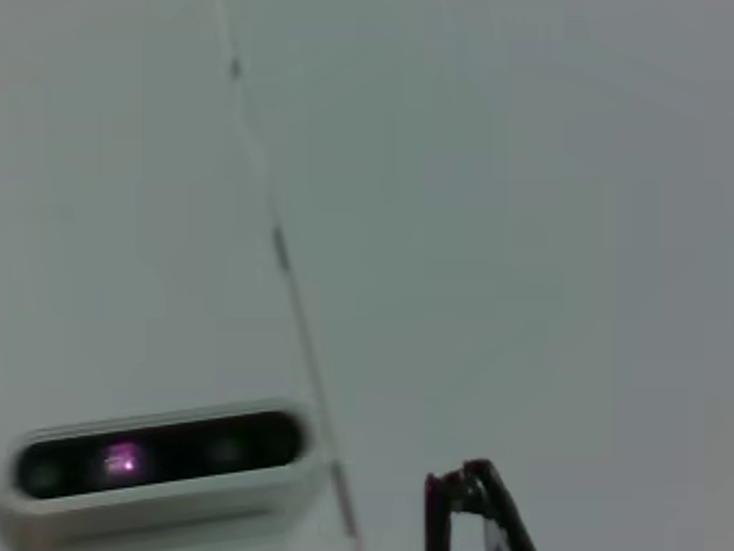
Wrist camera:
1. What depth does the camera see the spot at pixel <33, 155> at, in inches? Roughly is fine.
Approximately 29 in.
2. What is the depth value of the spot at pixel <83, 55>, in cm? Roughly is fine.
Approximately 74 cm.
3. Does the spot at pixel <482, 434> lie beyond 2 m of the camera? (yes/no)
No.
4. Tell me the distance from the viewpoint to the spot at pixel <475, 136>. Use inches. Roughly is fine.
Approximately 30 in.
